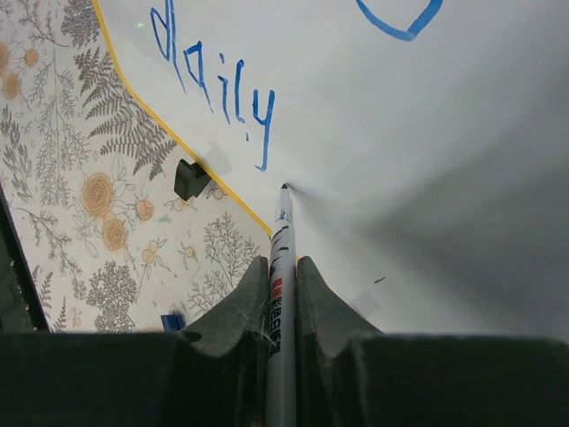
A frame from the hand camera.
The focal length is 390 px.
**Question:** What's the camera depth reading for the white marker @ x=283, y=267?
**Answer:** Approx. 125 mm.

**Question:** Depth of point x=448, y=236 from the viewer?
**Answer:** Approx. 132 mm.

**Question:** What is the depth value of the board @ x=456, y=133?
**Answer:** Approx. 107 mm.

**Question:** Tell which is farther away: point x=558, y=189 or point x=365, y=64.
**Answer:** Point x=365, y=64.

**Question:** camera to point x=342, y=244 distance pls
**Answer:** Approx. 188 mm.

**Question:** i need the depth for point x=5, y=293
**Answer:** Approx. 387 mm.

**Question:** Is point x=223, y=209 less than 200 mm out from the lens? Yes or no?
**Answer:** No.

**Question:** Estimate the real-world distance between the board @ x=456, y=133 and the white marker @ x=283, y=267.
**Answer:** Approx. 65 mm.

